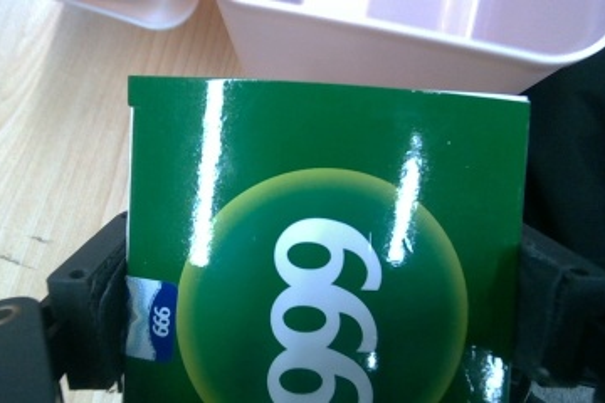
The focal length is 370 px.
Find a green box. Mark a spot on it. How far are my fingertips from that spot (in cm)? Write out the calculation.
Where the fingertips would meet: pixel (300, 225), depth ≈ 11.4 cm
Green box: pixel (325, 230), depth ≈ 7.1 cm
Forward = object depth − fingertip depth = 7.1 − 11.4 = -4.3 cm
Right of the fingertips ≈ 0.1 cm
Down from the fingertips ≈ -0.2 cm
Straight-line distance = √(forward² + right² + down²) = √((-4.3)² + 0.1² + (-0.2)²) = 4.3 cm
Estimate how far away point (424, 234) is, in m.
0.071
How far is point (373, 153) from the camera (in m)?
0.071
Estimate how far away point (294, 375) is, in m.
0.072
